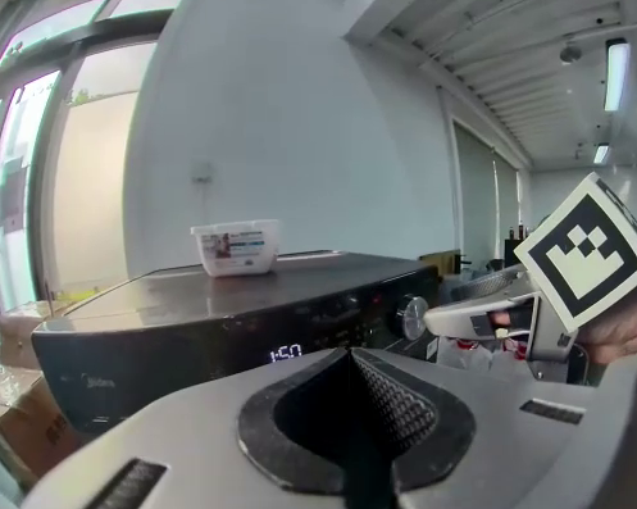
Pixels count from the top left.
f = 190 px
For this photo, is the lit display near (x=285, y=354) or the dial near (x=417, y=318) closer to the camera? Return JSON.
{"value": "lit display"}
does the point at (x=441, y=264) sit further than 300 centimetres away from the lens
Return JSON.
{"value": false}
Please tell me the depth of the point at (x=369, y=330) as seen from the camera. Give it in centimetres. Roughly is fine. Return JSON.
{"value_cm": 22}
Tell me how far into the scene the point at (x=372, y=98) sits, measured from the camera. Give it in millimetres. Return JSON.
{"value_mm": 1080}
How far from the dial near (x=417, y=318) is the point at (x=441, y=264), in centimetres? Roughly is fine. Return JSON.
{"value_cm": 149}
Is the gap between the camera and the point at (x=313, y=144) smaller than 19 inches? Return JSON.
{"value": false}
